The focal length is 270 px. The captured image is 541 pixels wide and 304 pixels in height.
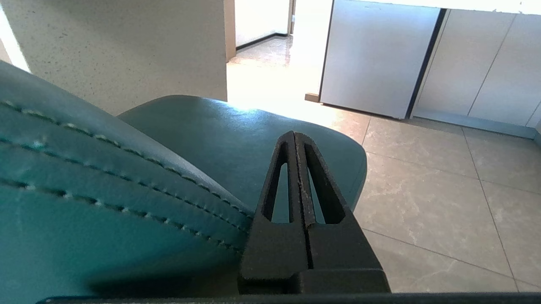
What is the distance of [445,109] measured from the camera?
1824 mm

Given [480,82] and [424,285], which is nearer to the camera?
[424,285]

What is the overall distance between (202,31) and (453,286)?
1089 millimetres

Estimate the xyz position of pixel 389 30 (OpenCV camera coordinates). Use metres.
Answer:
(0.729, -0.774, 1.683)

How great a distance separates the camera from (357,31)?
1.771 m

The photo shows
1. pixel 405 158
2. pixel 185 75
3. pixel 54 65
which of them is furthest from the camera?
pixel 405 158

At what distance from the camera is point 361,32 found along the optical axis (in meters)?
1.762

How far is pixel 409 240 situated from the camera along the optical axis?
1.045 meters

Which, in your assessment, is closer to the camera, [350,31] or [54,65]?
[54,65]

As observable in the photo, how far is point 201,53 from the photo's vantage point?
743 millimetres

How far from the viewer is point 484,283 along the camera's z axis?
2.976 ft

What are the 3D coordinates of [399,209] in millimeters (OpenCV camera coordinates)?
(558, 239, 1188)

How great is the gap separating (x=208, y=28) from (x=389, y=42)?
138.8 cm

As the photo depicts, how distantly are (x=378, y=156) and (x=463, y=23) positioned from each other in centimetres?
93.7

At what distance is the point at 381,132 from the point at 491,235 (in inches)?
33.73

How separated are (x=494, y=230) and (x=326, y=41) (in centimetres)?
147.6

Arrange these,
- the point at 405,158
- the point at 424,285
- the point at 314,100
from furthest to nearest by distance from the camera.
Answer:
the point at 314,100
the point at 405,158
the point at 424,285

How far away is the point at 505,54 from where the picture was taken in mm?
1555

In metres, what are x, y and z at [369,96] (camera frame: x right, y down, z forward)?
(0.688, -0.410, 1.925)

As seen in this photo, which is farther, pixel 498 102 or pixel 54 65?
pixel 498 102

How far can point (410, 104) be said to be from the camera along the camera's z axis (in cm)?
182.1

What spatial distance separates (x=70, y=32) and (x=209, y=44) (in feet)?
1.170

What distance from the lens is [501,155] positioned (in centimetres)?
158.1
